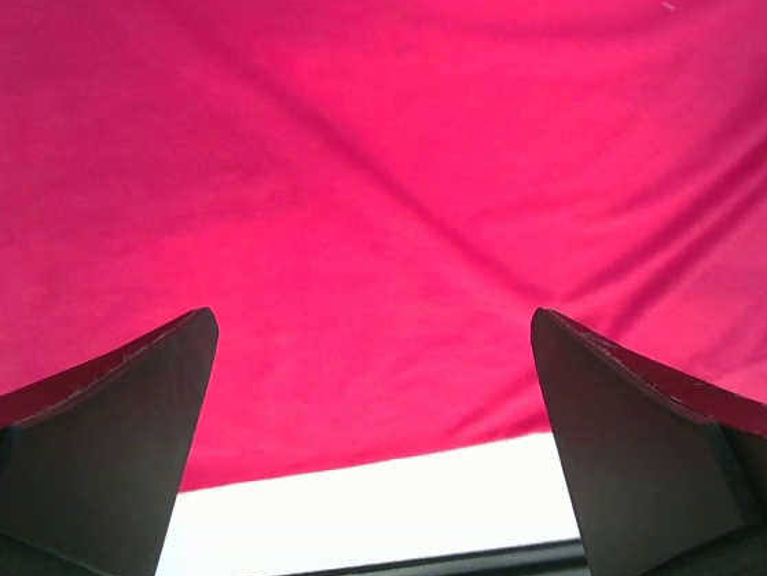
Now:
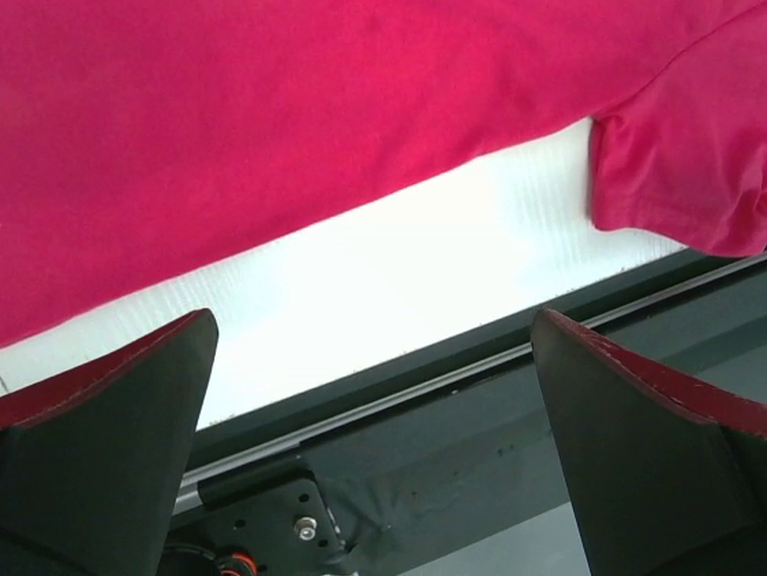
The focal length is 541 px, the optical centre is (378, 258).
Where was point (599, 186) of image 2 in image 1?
hidden
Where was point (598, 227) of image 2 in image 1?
hidden
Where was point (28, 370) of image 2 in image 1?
hidden
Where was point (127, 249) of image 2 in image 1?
[248, 458]
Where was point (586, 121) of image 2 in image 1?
hidden
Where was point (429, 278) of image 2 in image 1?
[452, 514]
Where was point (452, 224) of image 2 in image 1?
[486, 485]
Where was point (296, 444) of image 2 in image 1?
out of view
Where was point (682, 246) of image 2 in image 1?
hidden
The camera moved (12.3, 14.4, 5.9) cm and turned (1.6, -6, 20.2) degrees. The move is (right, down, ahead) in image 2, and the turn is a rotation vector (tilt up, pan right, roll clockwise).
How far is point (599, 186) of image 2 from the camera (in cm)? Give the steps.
Same point in image 1: hidden, so can't triangulate
Depth by eye ≈ 30.9 cm
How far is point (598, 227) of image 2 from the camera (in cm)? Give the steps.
Same point in image 1: hidden, so can't triangulate
Depth by eye ≈ 31.8 cm
